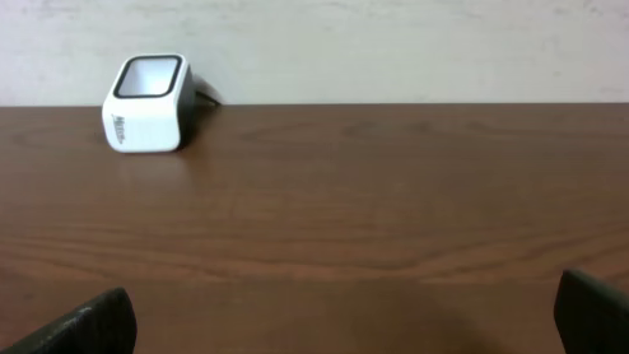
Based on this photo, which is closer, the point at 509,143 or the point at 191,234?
the point at 191,234

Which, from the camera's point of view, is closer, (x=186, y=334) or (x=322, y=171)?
(x=186, y=334)

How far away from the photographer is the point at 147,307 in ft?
1.002

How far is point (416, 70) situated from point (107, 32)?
0.433 m

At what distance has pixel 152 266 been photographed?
34.1 centimetres

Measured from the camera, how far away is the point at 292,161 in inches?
18.59

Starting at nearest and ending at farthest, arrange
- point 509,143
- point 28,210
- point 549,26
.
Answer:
point 28,210, point 509,143, point 549,26

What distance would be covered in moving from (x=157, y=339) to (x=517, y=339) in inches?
9.37

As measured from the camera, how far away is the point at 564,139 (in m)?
0.485

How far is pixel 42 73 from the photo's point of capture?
620 mm

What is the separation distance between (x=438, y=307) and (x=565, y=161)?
0.880 ft

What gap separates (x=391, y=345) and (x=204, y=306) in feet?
0.444

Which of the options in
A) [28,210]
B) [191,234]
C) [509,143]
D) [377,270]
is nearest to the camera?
[377,270]

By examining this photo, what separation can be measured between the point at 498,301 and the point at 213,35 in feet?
1.571

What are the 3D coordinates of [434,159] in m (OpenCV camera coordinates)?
(0.136, -0.020, 0.459)

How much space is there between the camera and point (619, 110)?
1.796 feet

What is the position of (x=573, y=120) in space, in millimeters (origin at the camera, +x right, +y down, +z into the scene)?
(344, -75, 527)

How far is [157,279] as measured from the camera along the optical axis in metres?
0.329

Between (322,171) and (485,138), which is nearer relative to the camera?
(322,171)

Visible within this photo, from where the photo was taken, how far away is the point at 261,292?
0.311m

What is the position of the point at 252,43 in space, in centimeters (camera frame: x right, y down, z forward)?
(-8.4, -18.4, 56.9)

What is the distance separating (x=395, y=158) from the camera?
466 mm

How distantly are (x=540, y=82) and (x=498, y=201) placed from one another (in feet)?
0.896
